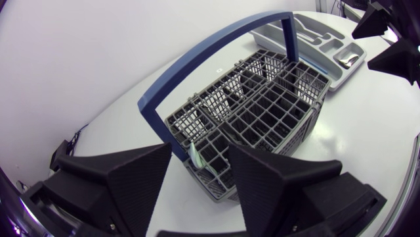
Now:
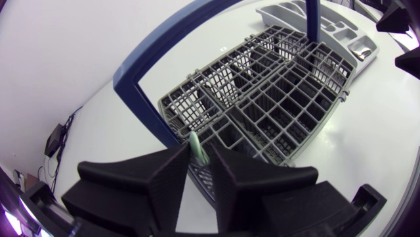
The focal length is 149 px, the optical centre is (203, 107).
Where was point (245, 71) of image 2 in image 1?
[234, 93]
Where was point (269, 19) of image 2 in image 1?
[260, 39]
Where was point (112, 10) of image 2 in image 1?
[116, 33]
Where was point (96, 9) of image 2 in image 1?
[101, 32]
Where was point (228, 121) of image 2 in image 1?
[220, 133]
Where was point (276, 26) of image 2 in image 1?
[262, 50]
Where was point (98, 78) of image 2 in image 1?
[103, 97]
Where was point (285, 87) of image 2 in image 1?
[266, 104]
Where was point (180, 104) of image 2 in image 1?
[182, 122]
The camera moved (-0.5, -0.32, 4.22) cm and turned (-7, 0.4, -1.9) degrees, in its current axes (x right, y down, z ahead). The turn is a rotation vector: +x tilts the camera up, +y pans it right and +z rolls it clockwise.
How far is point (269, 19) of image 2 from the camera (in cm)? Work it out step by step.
Match in image 1: (260, 39)
Lens distortion: too large to triangulate
Estimated depth ~ 35.4 cm
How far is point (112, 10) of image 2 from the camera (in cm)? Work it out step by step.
Match in image 1: (116, 33)
Lens distortion: too large to triangulate
Estimated depth ~ 39.4 cm
